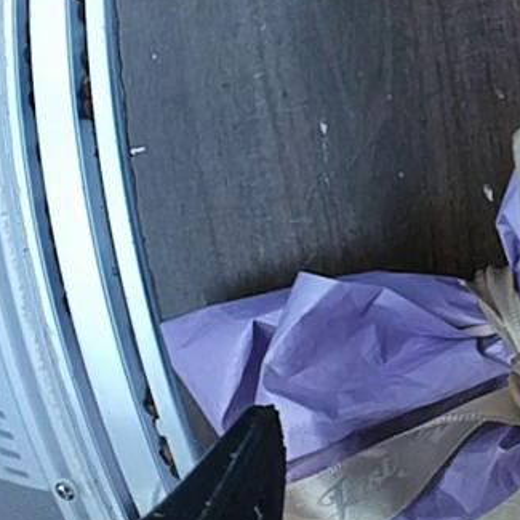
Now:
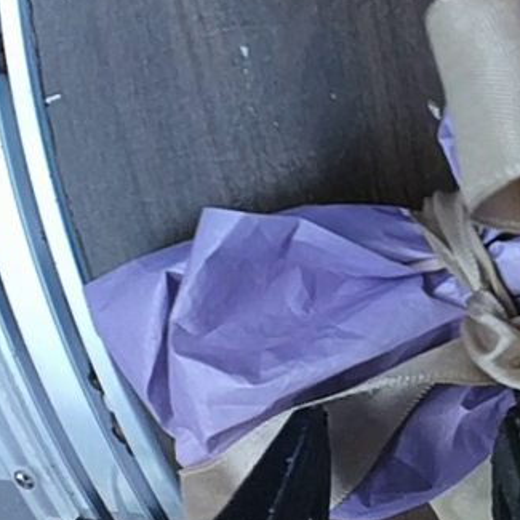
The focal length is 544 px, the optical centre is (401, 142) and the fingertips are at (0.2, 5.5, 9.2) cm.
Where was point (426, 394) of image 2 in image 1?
[473, 432]
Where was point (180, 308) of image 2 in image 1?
[273, 353]
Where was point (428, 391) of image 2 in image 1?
[475, 429]
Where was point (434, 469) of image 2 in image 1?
[471, 499]
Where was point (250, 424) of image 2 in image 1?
[324, 452]
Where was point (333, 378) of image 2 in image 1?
[399, 418]
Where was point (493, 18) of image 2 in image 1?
out of view
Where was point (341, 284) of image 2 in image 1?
[406, 339]
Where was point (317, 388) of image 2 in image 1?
[385, 425]
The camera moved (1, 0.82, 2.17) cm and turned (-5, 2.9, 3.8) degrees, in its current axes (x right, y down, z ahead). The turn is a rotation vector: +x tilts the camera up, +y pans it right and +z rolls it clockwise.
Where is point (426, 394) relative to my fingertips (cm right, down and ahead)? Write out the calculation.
Match in image 1: (473, 432)
Lens distortion: too large to triangulate
Depth by eye ~ 10.2 cm
Right of the camera ~ 0.5 cm
Down from the camera ~ 5.1 cm
From the fingertips = (right, down, depth) - fingertips = (0.5, 5.1, 10.2) - (0.2, 5.5, 9.2) = (0.3, -0.4, 1.0) cm
Would closing now pinch that exact spot? maybe
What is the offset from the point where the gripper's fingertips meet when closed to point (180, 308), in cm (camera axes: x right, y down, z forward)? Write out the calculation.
Match in image 1: (273, 353)
Lens distortion: too large to triangulate
Depth by eye ~ 10.1 cm
Right of the camera ~ -4.5 cm
Down from the camera ~ 3.4 cm
From the fingertips = (right, down, depth) - fingertips = (-4.5, 3.4, 10.1) - (0.2, 5.5, 9.2) = (-4.7, -2.1, 0.9) cm
Would closing now pinch that exact spot? no
